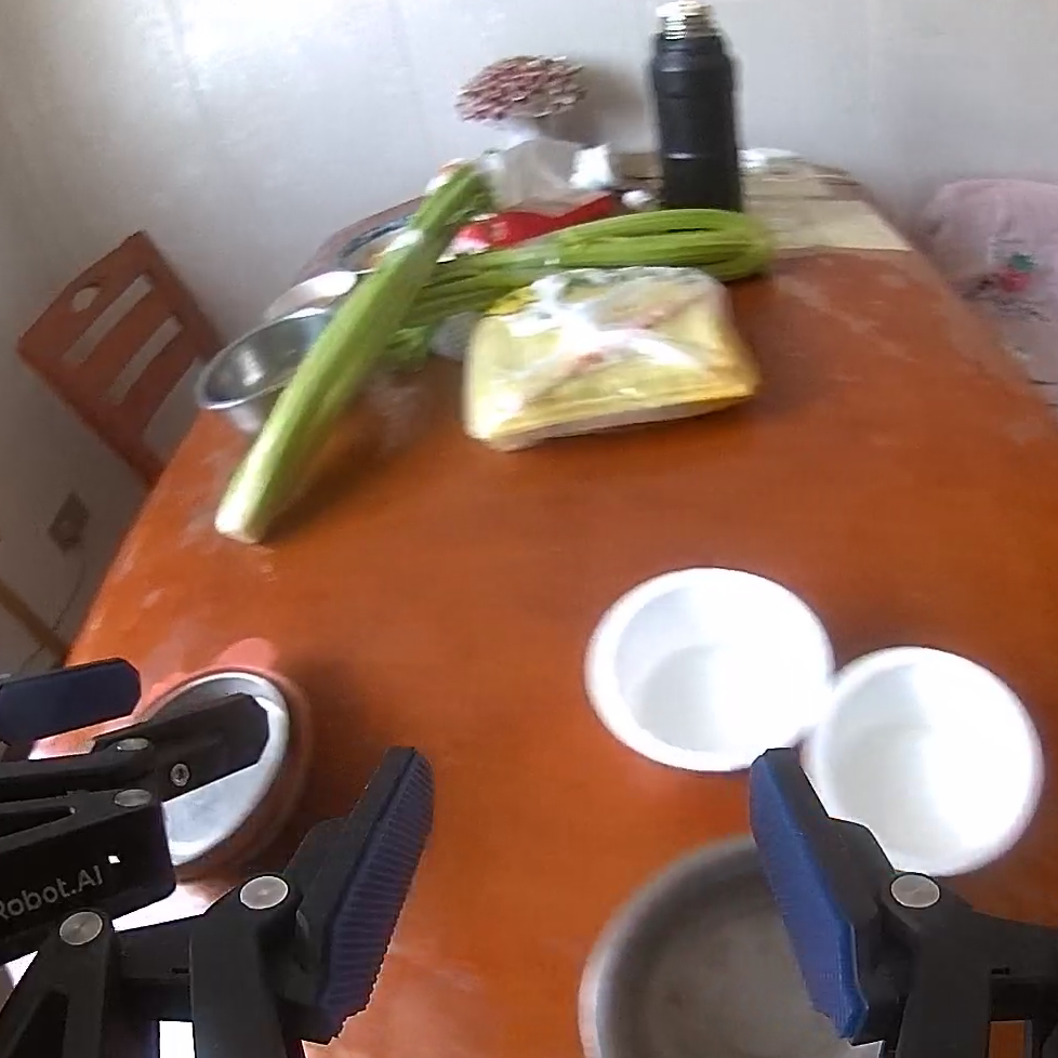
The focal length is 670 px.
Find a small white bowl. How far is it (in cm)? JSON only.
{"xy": [708, 669], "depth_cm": 35.3}
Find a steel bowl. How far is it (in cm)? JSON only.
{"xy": [251, 371], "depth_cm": 59.7}
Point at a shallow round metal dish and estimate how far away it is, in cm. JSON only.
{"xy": [708, 1045], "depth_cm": 23.9}
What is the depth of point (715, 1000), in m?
0.25
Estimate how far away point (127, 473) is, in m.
1.23
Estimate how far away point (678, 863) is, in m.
0.26
